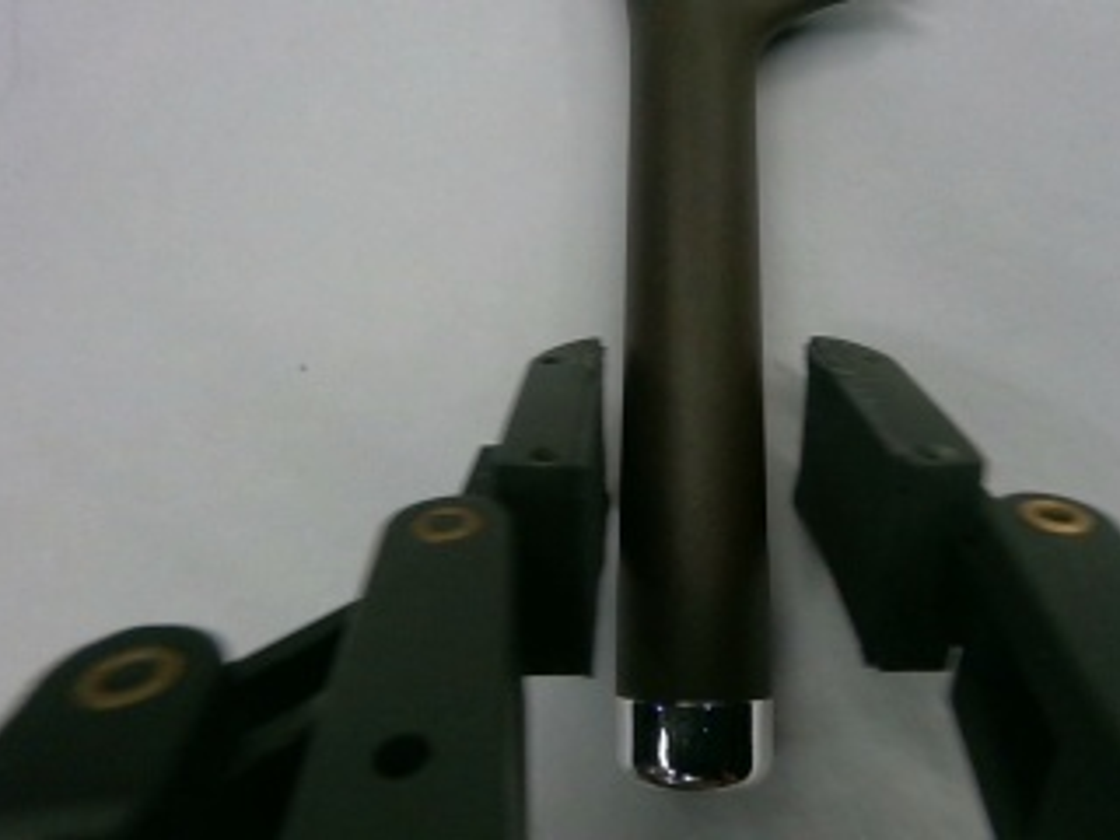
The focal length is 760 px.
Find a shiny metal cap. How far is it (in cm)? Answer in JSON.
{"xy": [694, 743], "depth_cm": 8.0}
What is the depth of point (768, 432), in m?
0.102
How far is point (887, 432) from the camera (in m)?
0.075
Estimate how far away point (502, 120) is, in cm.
12.2
